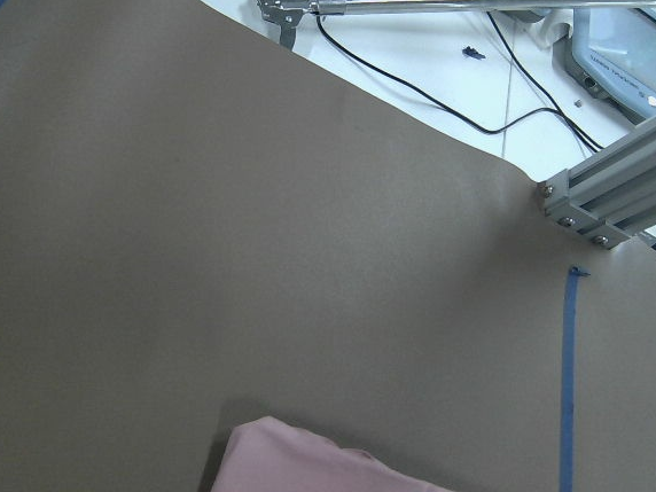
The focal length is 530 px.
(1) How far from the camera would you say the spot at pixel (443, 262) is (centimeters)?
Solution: 34.2cm
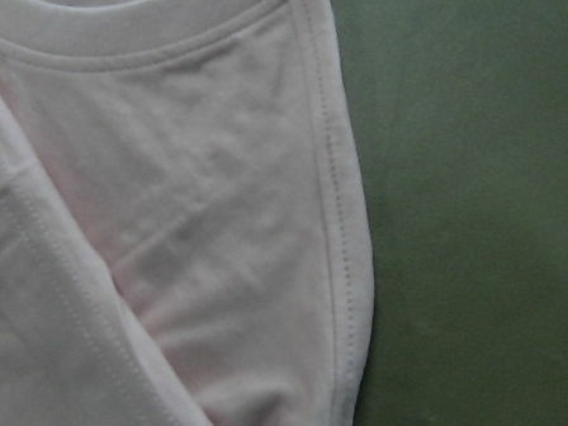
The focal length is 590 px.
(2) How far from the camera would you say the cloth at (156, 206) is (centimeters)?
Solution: 17.3cm
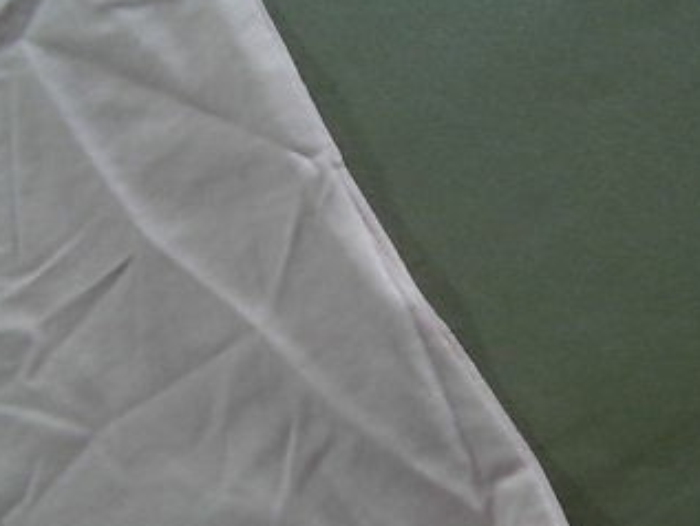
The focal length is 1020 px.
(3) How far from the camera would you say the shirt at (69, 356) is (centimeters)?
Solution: 21.7cm
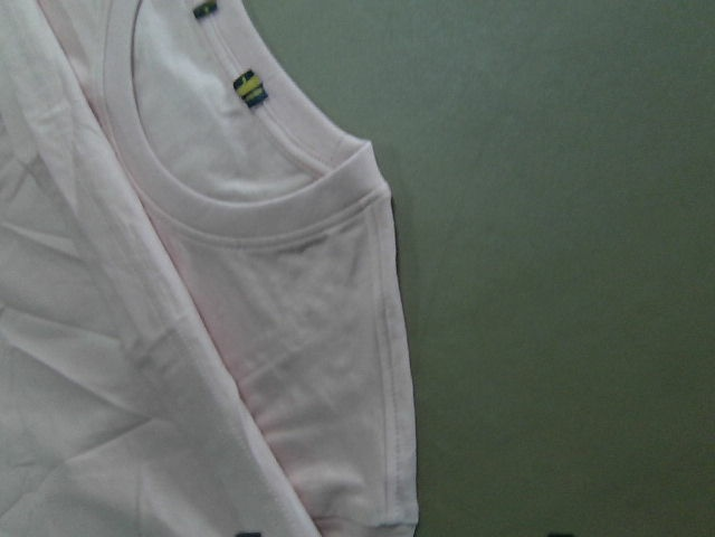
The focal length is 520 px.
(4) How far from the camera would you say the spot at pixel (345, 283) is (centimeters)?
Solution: 21.8cm
